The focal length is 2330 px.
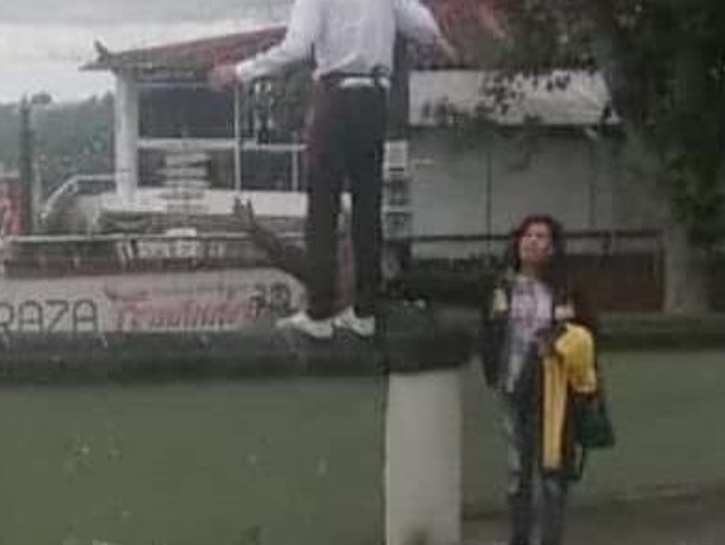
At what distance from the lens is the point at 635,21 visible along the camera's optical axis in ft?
63.2

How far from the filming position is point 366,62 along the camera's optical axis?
10.1m

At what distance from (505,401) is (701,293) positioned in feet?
31.1

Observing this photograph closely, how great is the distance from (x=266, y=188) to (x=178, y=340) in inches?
599

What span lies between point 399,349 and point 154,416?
48.1 inches

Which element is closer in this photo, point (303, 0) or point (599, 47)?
point (303, 0)

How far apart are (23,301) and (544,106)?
1243cm

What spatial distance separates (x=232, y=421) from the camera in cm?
1029

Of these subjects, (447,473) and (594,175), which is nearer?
(447,473)

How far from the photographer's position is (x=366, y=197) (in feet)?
34.0

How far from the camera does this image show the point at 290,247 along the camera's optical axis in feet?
38.0

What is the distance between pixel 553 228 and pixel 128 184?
46.2 ft

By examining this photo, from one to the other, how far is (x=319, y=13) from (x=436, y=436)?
2.08 meters

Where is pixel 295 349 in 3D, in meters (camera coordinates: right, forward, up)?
(-0.30, 10.47, -0.34)

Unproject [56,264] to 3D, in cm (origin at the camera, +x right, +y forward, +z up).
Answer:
(-190, 1447, 5)

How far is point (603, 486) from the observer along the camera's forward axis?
42.7 feet

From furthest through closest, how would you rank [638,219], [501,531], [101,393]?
1. [638,219]
2. [501,531]
3. [101,393]

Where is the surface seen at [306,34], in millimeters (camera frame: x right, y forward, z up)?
(-239, 9991, 1023)

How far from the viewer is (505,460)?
40.0ft

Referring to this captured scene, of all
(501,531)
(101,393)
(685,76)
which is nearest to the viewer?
(101,393)

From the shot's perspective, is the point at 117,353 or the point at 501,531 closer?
the point at 117,353

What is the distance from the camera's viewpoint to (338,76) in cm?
1008

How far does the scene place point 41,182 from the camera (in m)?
19.8
